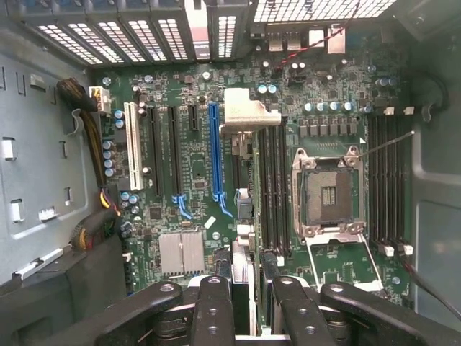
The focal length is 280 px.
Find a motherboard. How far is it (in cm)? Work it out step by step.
Location: (194, 180)
Endpoints: (119, 191), (408, 168)
Size in the image = sqrt((408 - 119)^2 + (191 - 168)^2) = 290 px
Actual size ≈ 30.6 cm
Distance = focal length * actual size / size in the image = 280 * 30.6 / 290 = 29.5 cm
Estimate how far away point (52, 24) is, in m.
0.19
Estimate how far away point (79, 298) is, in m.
0.19
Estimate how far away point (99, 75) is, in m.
0.28
